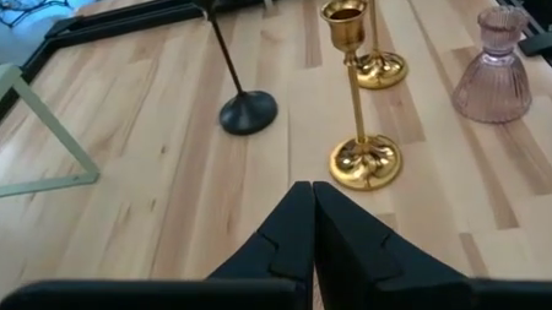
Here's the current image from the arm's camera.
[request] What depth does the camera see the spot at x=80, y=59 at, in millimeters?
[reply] 699 mm.
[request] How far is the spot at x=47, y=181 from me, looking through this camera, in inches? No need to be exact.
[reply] 19 in.
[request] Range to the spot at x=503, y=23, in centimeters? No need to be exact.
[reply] 33 cm.
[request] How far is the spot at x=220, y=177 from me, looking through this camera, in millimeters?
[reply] 418 mm.
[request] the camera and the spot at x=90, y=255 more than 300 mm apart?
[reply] Yes.
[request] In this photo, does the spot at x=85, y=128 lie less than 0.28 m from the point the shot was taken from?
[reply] No.
